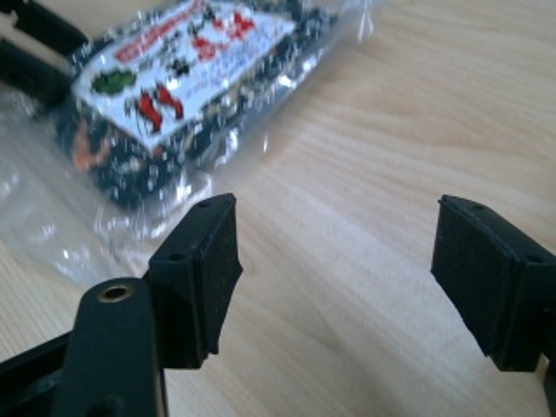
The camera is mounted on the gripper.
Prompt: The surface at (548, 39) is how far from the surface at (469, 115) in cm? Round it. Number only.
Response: 9

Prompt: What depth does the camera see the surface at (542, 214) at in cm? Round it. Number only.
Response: 16

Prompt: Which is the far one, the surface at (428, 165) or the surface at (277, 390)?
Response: surface at (428, 165)

